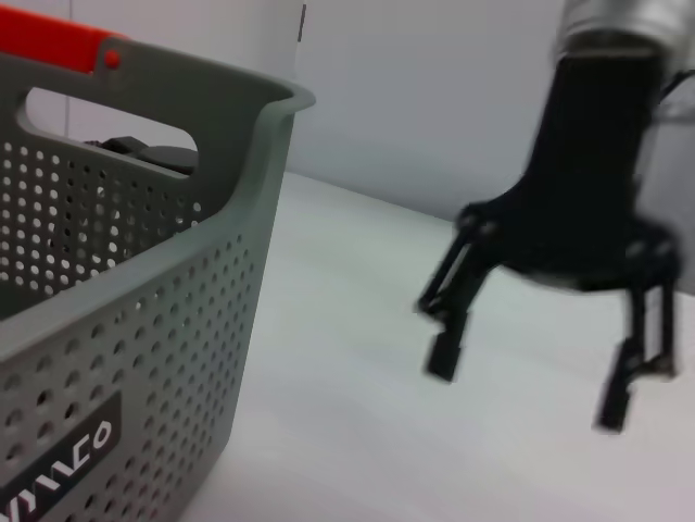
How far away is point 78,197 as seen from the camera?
1.215ft

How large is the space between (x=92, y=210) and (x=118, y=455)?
19.0 centimetres

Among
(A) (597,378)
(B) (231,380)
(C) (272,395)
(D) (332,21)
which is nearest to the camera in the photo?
(B) (231,380)

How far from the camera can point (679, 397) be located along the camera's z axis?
1.663ft

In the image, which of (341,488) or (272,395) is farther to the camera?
(272,395)

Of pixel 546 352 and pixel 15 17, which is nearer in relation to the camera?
pixel 15 17

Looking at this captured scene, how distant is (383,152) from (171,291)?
24.82 inches

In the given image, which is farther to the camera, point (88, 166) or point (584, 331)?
point (584, 331)

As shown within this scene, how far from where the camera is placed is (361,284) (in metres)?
0.579

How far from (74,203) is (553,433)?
324mm

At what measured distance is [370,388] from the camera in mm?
433

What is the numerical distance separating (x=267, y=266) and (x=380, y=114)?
1.038 feet

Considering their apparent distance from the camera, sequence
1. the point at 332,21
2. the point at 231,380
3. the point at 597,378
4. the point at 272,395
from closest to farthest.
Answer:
the point at 231,380 → the point at 272,395 → the point at 597,378 → the point at 332,21

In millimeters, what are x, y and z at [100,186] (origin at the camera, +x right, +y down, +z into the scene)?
(-131, -43, 365)

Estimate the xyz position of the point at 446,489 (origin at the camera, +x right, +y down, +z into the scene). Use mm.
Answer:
(58, 122, 362)

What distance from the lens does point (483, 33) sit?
0.738 meters

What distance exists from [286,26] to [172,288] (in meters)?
0.621

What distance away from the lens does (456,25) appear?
0.744 m

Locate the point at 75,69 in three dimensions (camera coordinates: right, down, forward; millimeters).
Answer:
(-138, -102, 348)

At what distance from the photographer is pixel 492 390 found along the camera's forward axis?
18.15 inches

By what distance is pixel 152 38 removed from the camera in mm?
559

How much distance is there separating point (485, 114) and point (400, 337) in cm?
36.8

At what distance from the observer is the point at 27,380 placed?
0.162m
